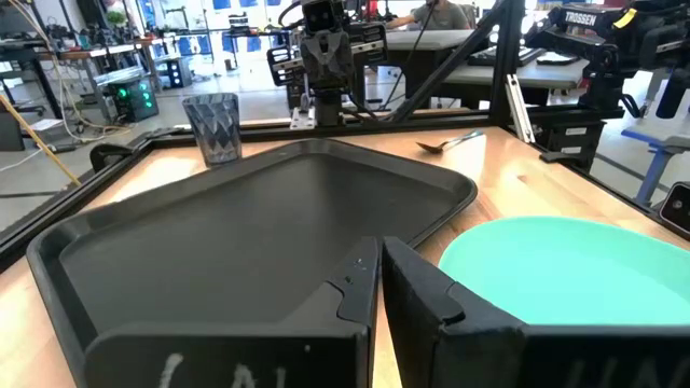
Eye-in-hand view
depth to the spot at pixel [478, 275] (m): 0.325
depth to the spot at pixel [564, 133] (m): 0.758
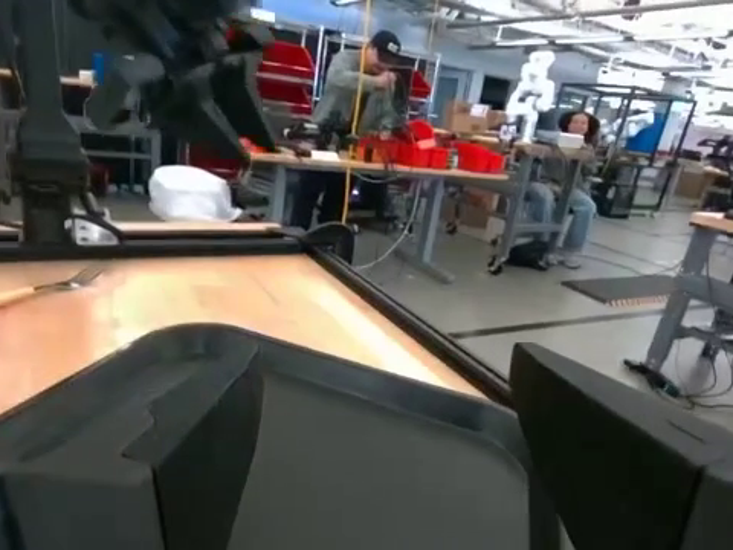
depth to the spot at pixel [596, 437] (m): 0.078
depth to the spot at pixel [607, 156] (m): 5.068
